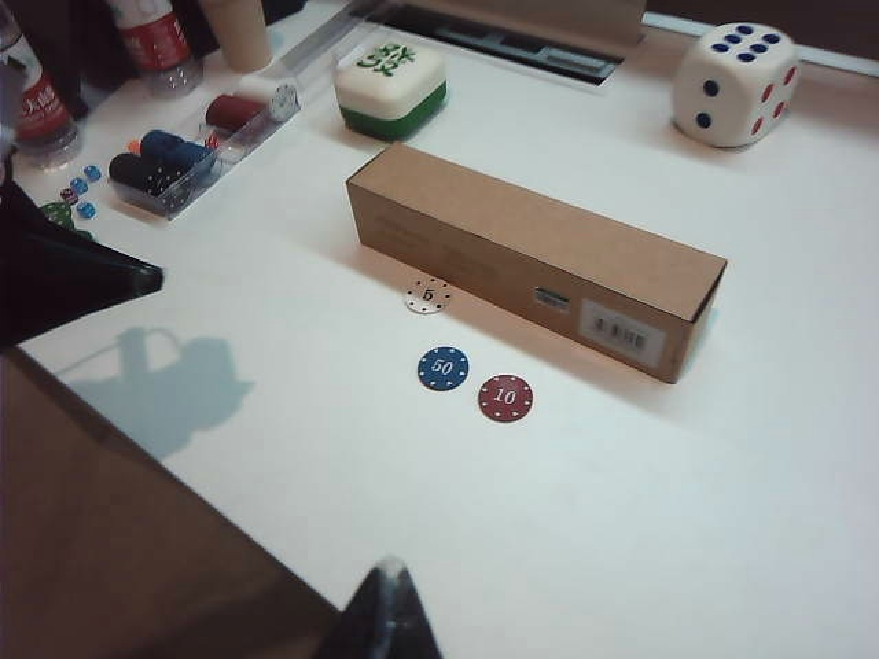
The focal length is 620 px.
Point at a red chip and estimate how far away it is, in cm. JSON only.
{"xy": [504, 394], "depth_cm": 44.4}
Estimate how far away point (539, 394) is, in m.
0.443
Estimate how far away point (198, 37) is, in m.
0.768
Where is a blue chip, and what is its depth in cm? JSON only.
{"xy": [444, 367], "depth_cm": 46.4}
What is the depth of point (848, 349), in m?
0.442
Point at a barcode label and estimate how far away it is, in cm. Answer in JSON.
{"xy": [606, 326], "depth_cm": 43.7}
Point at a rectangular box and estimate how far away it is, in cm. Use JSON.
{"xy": [621, 288], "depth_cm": 41.0}
